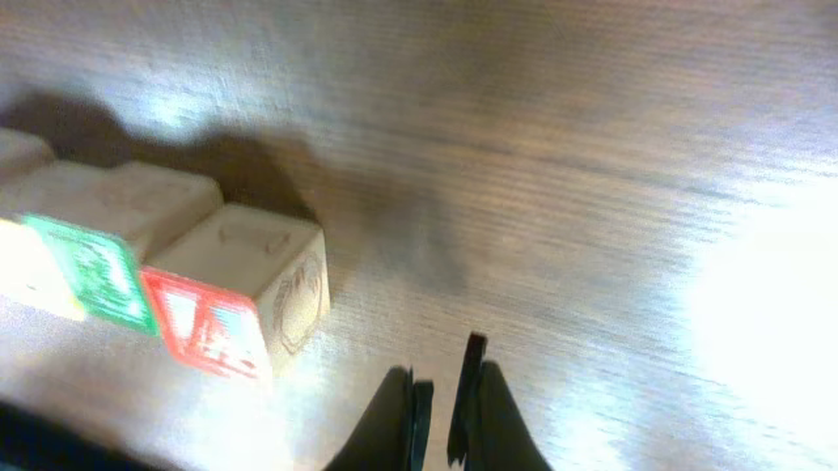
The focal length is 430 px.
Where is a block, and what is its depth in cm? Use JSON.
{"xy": [252, 254], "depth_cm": 9.9}
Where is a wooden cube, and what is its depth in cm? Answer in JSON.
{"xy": [147, 203], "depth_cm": 10.4}
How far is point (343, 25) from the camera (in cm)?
8.1
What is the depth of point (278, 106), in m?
0.096
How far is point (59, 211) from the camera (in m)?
0.100
